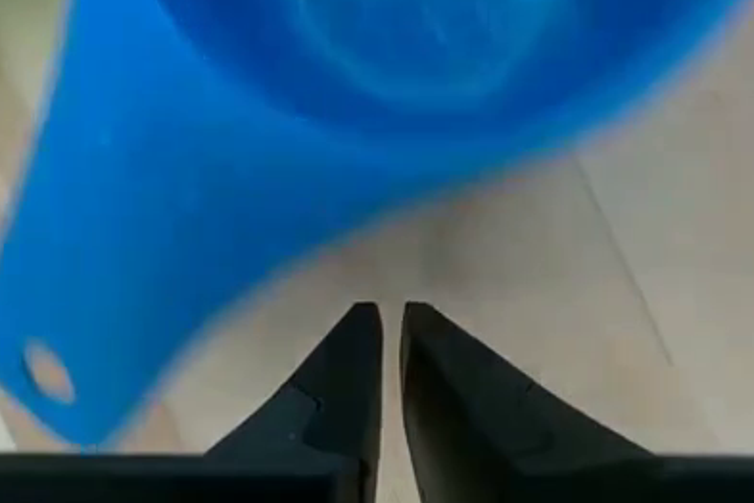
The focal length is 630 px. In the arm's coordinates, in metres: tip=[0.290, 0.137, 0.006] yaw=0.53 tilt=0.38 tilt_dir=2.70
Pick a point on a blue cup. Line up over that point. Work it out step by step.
Blue cup: at (353, 37)
Where the gripper would land: (405, 312)
Offset right in the picture ≈ -0.009 m
Offset up in the picture ≈ 0.052 m
Picture right, in the arm's axes = (cos(yaw), sin(yaw)) = (cos(0.53), sin(0.53)) = (0.863, 0.506)
Picture up, in the arm's axes = (-sin(yaw), cos(yaw)) = (-0.506, 0.863)
Move = offset right × picture right + offset up × picture up = -0.009 × (0.863, 0.506) + 0.052 × (-0.506, 0.863) = (-0.034, 0.040) m
New position = tip + move = (0.290, 0.137) + (-0.034, 0.040) = (0.256, 0.177) m
Length of the move = √((-0.034)² + 0.040²) = 0.052 m
Lined up before moving (within 0.02 m)? 0.052 ≥ 0.02, so no
